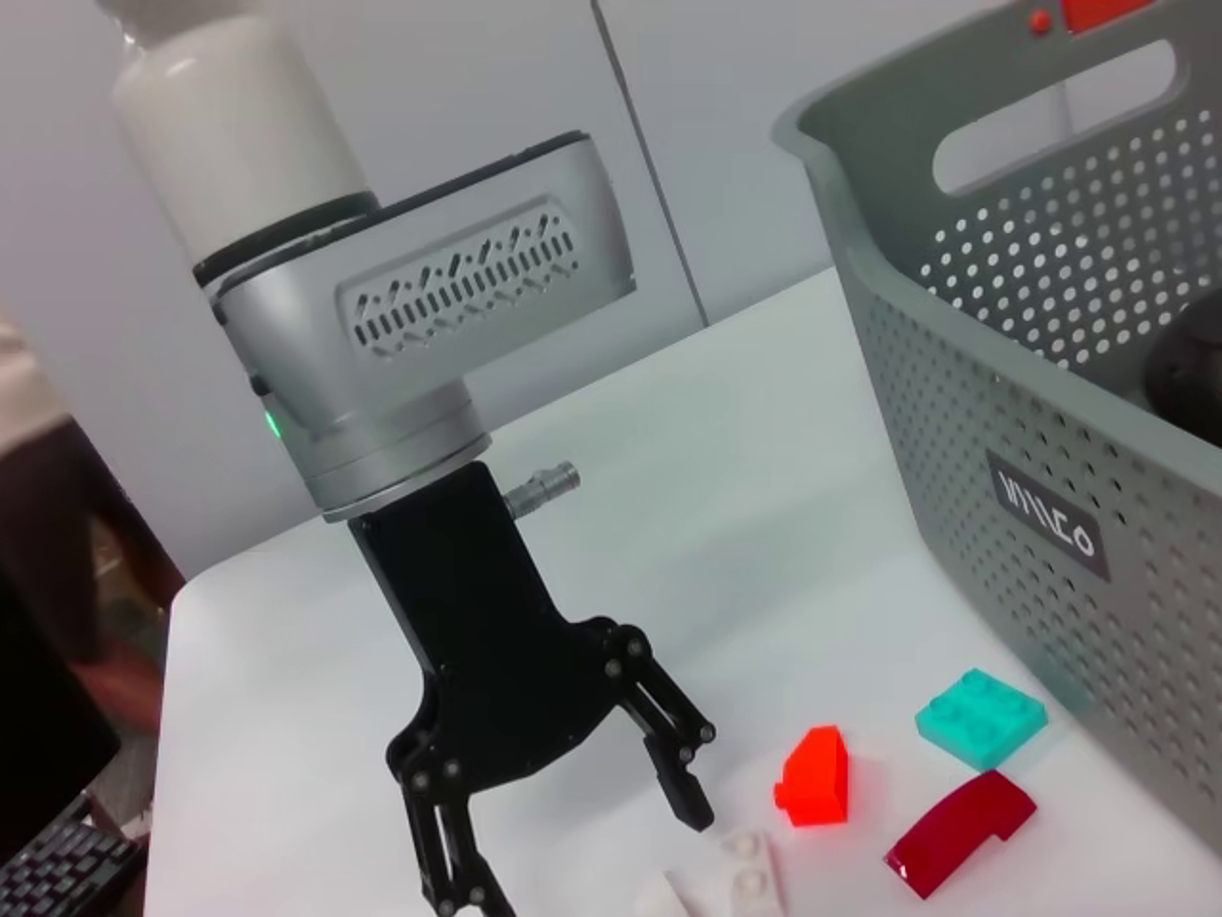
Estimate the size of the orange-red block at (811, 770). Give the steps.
Actual size ≈ 3.1 cm
Edges: (811, 730), (811, 824)
Apparent size = 824 - 730 = 94 px
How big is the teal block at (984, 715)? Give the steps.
Actual size ≈ 3.1 cm
Edges: (947, 749), (1014, 690)
Apparent size = √((1014 - 947)² + (749 - 690)²) = 89 px
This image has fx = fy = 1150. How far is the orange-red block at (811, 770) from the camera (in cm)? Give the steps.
Distance = focal length · actual size / apparent size = 1150 · 3.1 / 94 = 37.9 cm
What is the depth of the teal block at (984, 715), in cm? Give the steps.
Distance = focal length · actual size / apparent size = 1150 · 3.1 / 89 = 40.1 cm
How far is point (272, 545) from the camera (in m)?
0.72
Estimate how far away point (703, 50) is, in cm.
68.9
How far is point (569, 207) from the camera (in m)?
0.31
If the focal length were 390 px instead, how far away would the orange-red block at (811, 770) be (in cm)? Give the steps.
Distance = focal length · actual size / apparent size = 390 · 3.1 / 94 = 12.9 cm
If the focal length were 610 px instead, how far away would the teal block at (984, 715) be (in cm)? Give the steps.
Distance = focal length · actual size / apparent size = 610 · 3.1 / 89 = 21.2 cm
